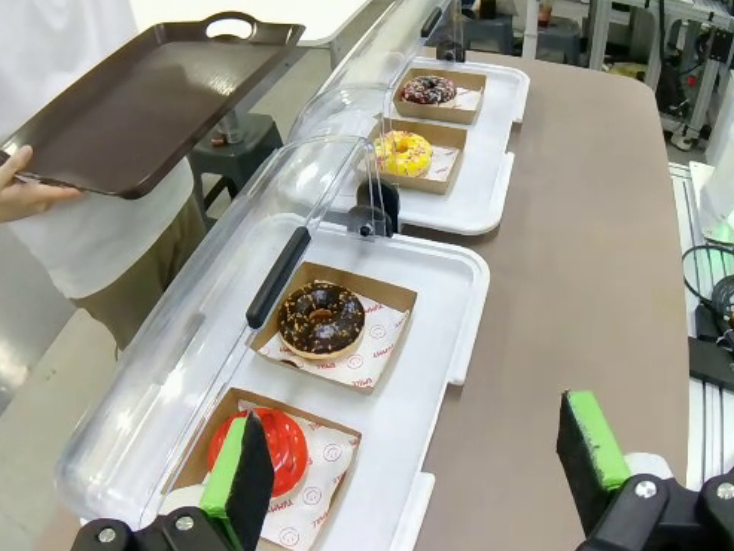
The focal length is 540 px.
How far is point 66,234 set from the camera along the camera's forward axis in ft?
2.29

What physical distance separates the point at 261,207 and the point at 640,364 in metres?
0.43

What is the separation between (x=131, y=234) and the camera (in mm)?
791

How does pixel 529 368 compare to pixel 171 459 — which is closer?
pixel 171 459

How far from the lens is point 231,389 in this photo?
519 mm

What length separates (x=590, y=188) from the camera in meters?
0.73

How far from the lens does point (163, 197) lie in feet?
2.72

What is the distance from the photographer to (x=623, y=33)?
2560 mm

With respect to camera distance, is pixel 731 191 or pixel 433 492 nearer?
pixel 433 492

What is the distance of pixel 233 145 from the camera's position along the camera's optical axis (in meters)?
1.72

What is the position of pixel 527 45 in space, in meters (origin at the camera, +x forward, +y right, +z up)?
(2.086, 0.687, 0.975)

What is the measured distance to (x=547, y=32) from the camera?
2247mm

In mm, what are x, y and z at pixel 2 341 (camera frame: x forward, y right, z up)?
(1712, -1382, -262)

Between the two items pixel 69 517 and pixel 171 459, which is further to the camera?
pixel 69 517

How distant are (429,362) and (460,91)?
0.55 meters

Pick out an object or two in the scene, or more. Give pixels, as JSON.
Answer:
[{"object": "red donut", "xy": [279, 447]}]

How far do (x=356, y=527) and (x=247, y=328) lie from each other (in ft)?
0.68

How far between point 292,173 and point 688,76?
2657mm
